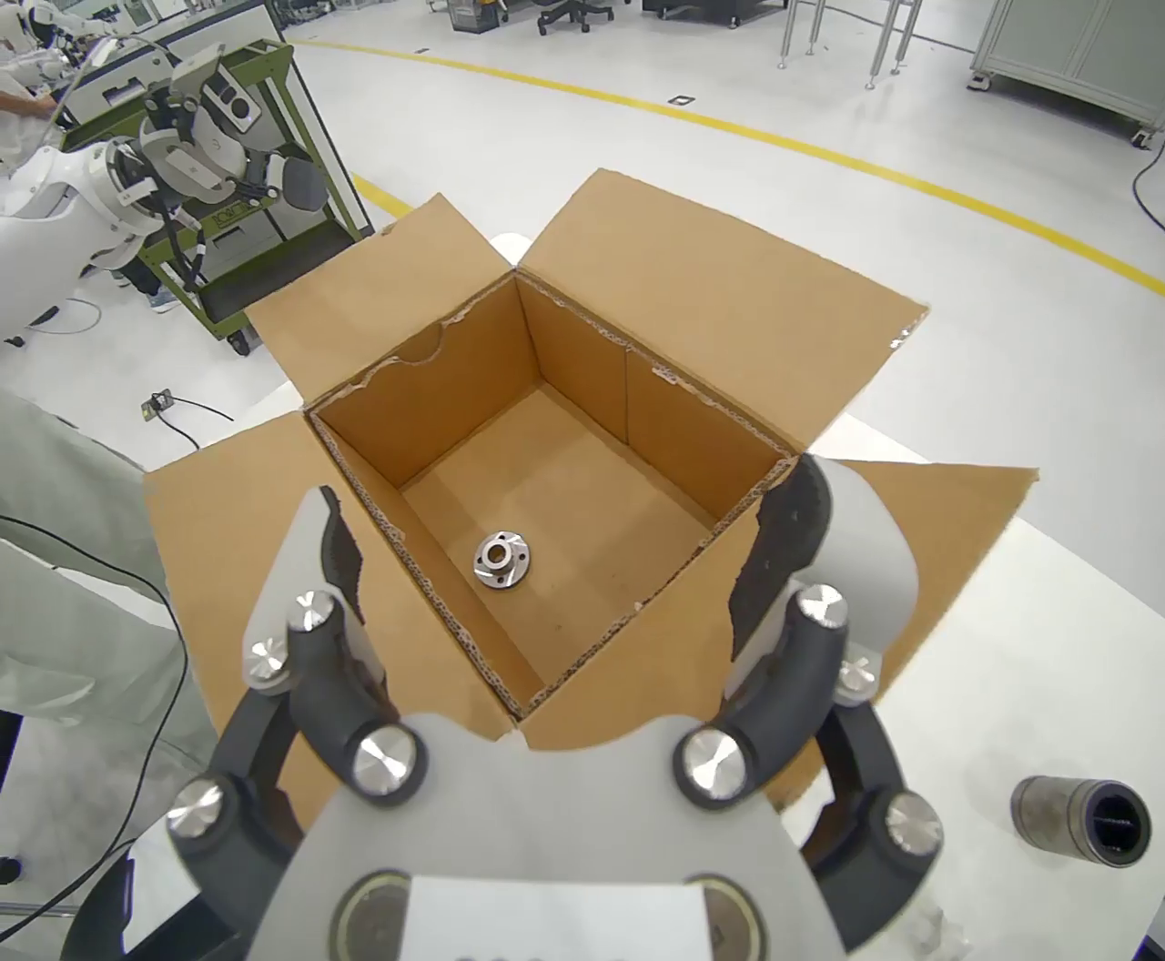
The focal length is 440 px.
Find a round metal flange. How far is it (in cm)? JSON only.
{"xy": [503, 555], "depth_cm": 43.0}
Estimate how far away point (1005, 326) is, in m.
1.262
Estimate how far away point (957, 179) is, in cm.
168.8
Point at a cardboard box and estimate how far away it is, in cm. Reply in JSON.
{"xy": [612, 399], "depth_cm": 42.3}
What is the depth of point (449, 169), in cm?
222.7
